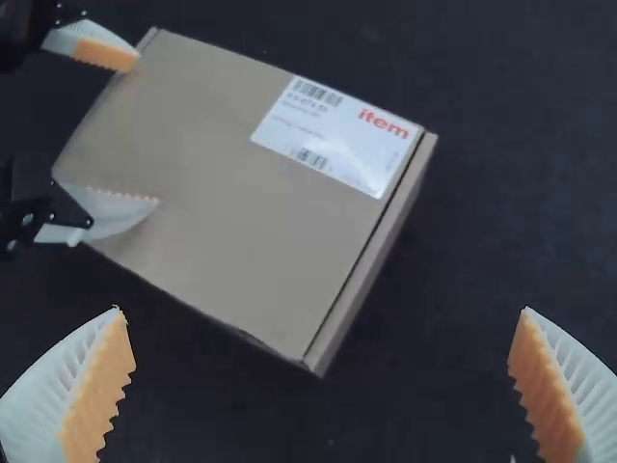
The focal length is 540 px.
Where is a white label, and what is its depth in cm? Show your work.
Pixel: (333, 135)
Opposite edges: (273, 105), (400, 164)
Span in the image = √((400 - 273)² + (164 - 105)²) = 140 px
Actual span ≈ 6.8 cm
Depth = focal length × actual span / span in the image = 540 × 6.8 / 140 = 26.2 cm
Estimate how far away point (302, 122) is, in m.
0.246
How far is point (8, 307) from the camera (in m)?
0.329
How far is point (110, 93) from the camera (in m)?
0.264
